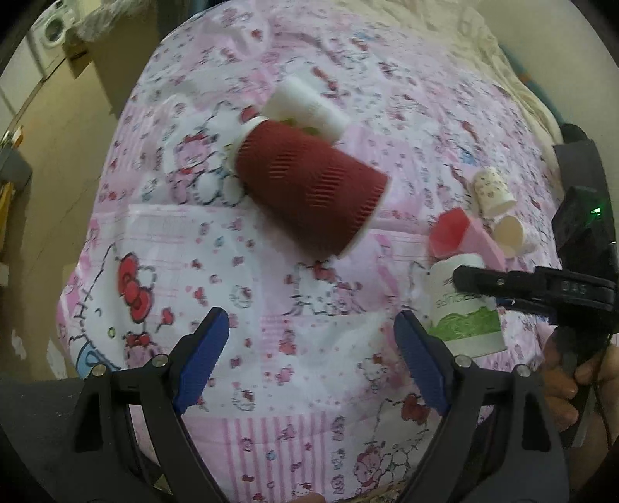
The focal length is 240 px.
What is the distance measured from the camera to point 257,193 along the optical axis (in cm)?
20.6

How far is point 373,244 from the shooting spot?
247 millimetres

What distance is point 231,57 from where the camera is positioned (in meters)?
0.256

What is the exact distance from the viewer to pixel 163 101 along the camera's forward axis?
0.698 feet

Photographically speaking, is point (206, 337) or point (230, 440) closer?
point (206, 337)

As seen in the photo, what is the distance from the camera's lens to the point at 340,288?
219mm

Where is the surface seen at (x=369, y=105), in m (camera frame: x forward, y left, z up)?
(0.314, -0.091, 0.221)

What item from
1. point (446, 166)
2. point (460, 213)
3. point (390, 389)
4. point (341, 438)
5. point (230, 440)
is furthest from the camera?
point (446, 166)

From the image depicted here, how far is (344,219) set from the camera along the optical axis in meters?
0.167

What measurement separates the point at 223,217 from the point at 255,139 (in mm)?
72

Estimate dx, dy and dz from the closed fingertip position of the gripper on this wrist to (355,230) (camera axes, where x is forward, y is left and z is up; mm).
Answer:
(36, -32, 47)

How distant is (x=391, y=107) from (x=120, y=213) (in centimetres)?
40.6

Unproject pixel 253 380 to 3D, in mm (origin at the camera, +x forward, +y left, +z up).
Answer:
(159, 44, -101)

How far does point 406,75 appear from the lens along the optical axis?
0.376 metres

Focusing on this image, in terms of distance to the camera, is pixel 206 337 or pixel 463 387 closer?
pixel 463 387

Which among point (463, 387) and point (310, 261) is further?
point (310, 261)

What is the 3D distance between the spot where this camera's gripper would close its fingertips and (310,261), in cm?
9.0

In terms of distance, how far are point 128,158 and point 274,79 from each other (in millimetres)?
212

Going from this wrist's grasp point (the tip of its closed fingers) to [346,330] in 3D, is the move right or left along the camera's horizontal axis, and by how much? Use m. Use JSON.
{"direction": "right", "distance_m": 0.033}

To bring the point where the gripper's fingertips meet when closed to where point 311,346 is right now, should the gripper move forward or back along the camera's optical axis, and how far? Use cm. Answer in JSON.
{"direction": "forward", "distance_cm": 5.7}

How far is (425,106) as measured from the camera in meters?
0.359

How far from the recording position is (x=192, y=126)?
0.691ft

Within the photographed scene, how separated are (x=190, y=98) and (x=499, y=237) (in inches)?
19.57

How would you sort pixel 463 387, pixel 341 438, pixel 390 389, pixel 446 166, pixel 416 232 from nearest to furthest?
pixel 463 387
pixel 341 438
pixel 390 389
pixel 416 232
pixel 446 166

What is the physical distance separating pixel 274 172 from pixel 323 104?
3.97 inches

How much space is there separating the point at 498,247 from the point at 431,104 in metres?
0.312

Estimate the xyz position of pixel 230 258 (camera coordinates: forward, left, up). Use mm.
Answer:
(190, 66, -9)
